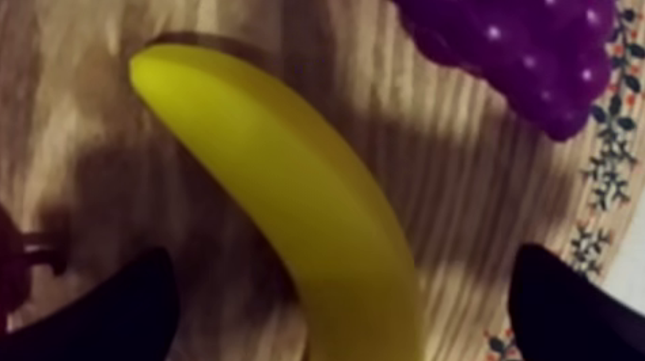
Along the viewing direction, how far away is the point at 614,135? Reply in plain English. Looking through the camera, the point at 614,135 is about 0.148 m away.
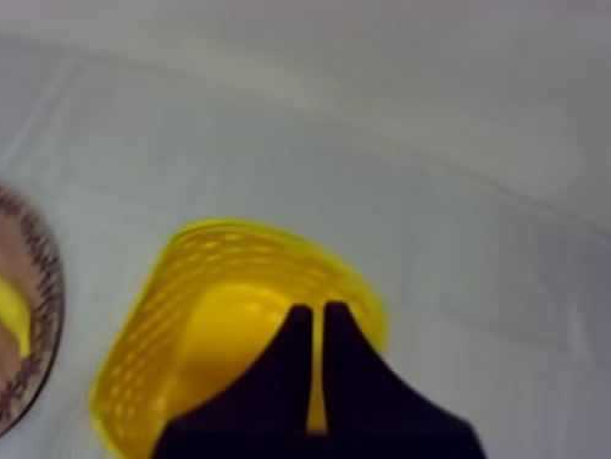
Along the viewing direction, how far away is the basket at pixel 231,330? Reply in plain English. Looking through the camera, the basket at pixel 231,330 is about 0.428 m away.
